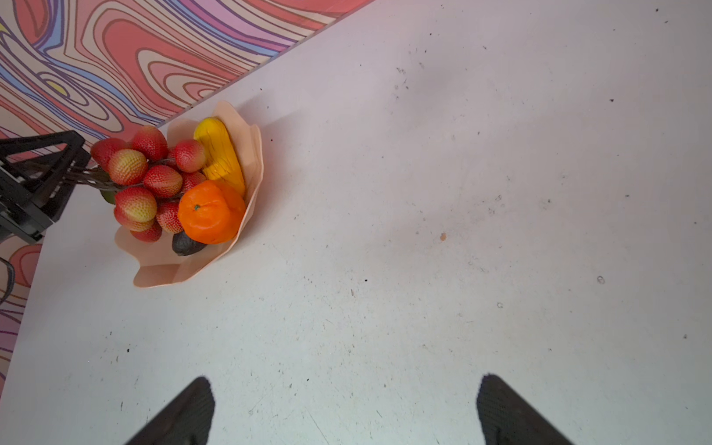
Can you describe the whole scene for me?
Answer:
A pale pink bowl with a wavy rim sits on a speckled, whitish table, holding a bunch of red and yellow bumpy fruits, an orange fruit, a yellow item and a dark one. A black gripper reaches in from the left at the bunch, and two dark fingers show at the bottom edge. Swirly, colourful patterned material is visible along the upper left, and the rest of the table is mostly bare.
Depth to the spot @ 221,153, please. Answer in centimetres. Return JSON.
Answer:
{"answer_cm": 41.0}
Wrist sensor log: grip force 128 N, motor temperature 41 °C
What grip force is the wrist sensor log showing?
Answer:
128 N
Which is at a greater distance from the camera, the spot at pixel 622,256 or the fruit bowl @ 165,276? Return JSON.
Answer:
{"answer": "fruit bowl @ 165,276"}
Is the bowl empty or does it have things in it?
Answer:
The bowl is full of fruit.
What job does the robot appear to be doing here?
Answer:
Handling fruit at a bowl
